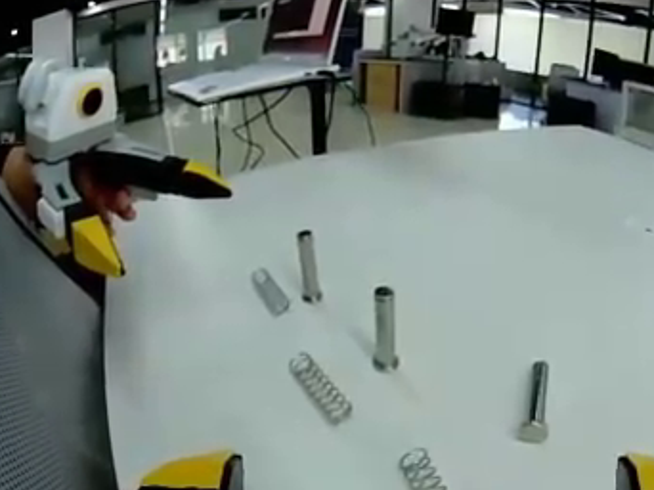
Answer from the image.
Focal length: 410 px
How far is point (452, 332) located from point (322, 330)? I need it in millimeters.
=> 95 millimeters
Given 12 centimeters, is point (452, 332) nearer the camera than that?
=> no
